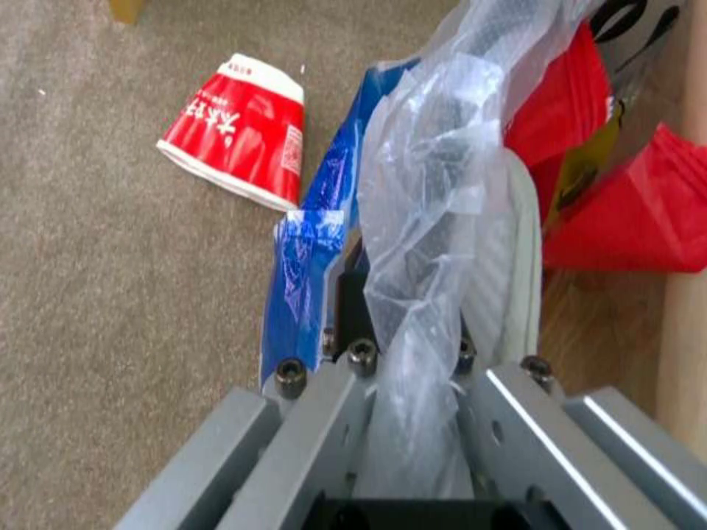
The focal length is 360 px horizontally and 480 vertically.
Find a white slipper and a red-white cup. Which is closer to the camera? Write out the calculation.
White slipper: at (518, 244), depth ≈ 11.2 cm
Red-white cup: at (239, 139), depth ≈ 38.3 cm
Compare the depths: 11.2 < 38.3
Closer: white slipper
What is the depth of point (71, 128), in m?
0.392
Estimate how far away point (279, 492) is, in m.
0.062
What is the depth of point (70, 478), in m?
0.301
